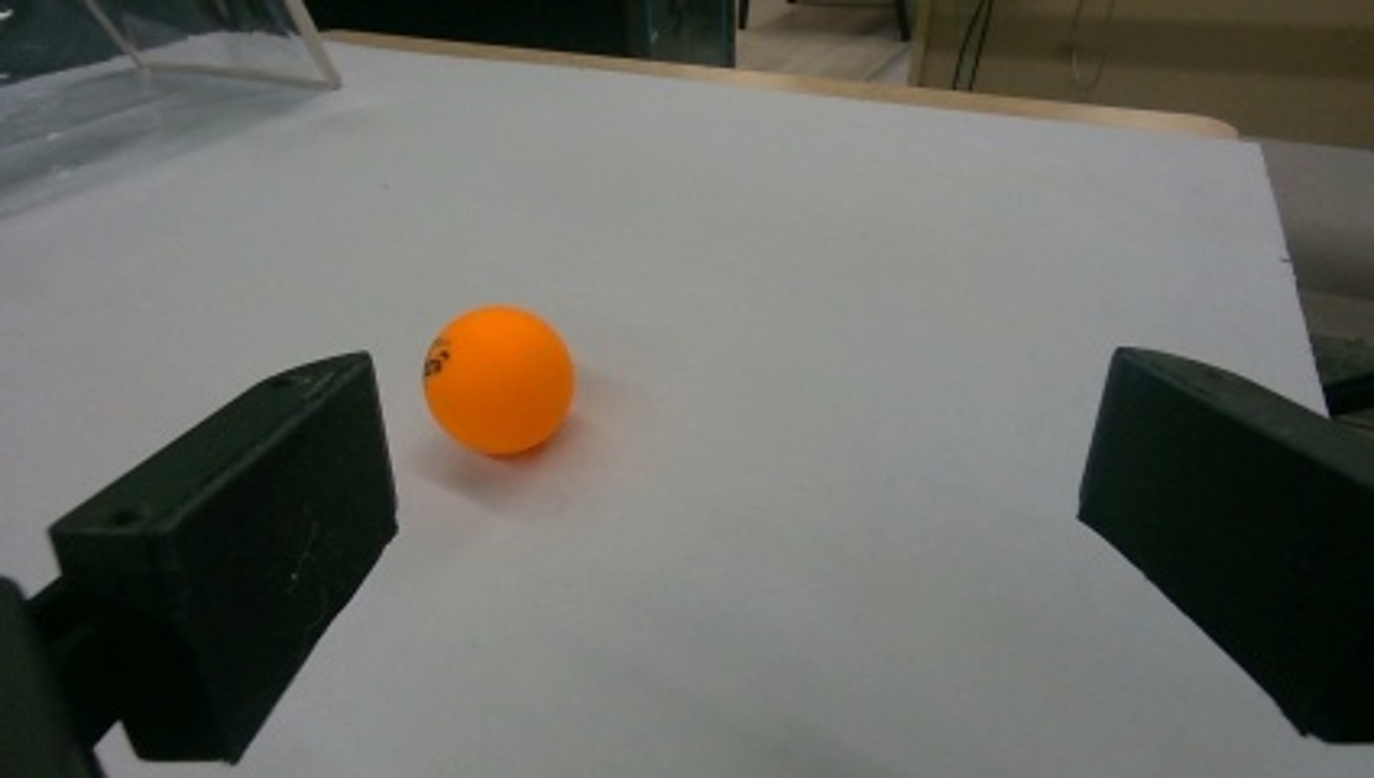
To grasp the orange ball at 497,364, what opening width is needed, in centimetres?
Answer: Around 3.6 centimetres, I'd say.
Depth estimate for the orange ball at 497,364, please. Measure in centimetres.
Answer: 17.6 centimetres.
